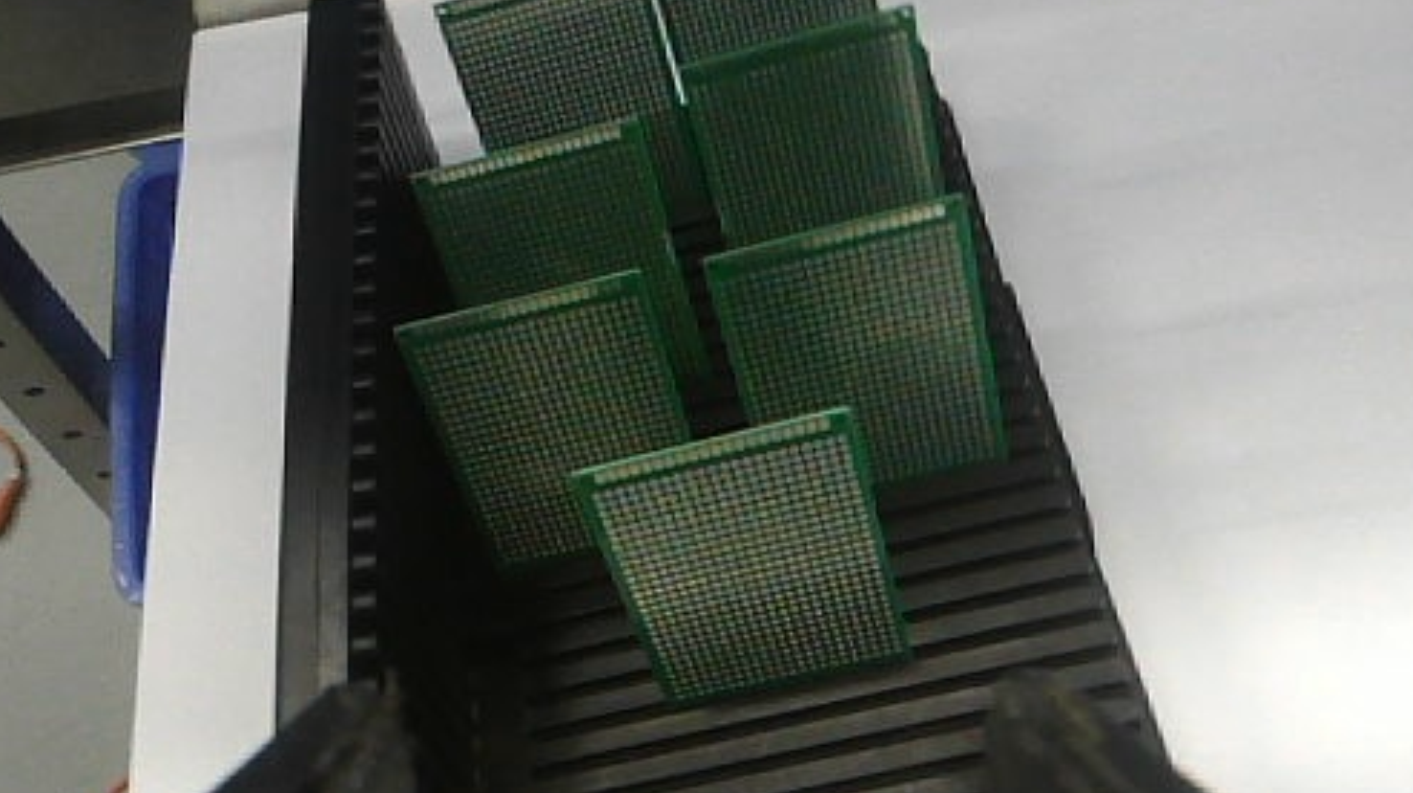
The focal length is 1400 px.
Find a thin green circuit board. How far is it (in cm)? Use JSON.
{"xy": [742, 541], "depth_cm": 30.5}
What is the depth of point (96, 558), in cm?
133.5
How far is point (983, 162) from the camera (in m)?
0.454
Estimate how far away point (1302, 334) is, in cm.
40.2
